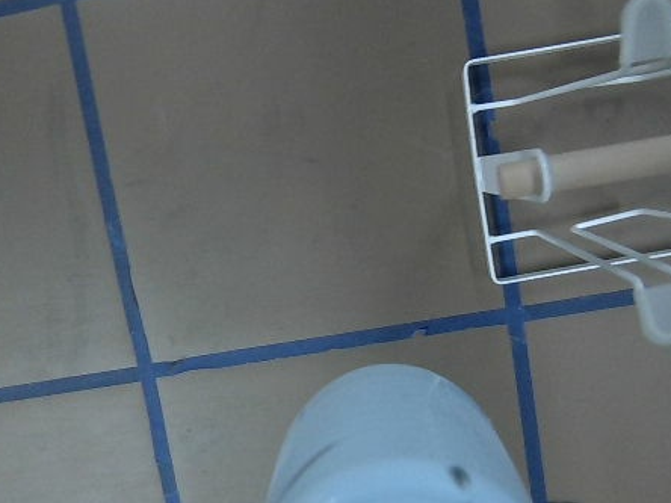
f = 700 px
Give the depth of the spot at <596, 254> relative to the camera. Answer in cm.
43cm
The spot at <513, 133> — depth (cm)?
42cm
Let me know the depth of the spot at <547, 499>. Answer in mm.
444mm
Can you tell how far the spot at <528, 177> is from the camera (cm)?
25cm
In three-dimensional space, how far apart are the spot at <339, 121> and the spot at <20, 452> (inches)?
12in
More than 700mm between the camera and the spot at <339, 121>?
no
